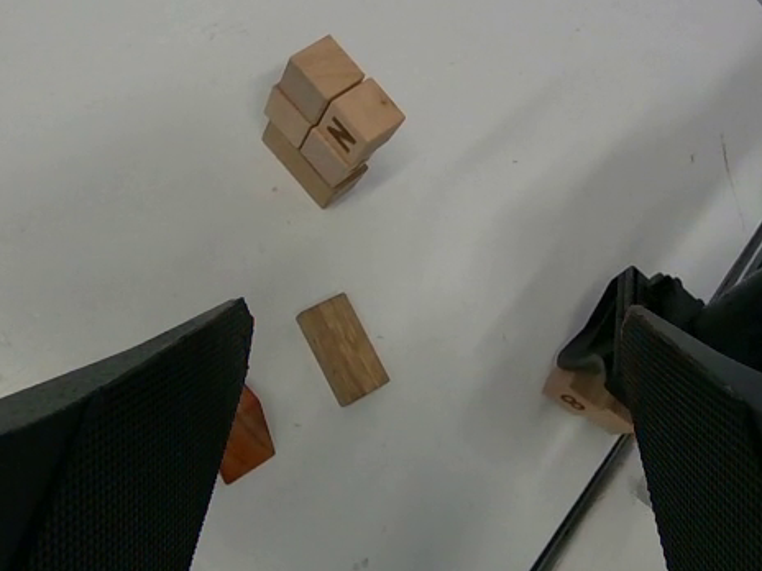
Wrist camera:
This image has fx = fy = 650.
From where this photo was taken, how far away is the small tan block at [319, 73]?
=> 0.335 m.
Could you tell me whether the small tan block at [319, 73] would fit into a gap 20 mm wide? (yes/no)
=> No.
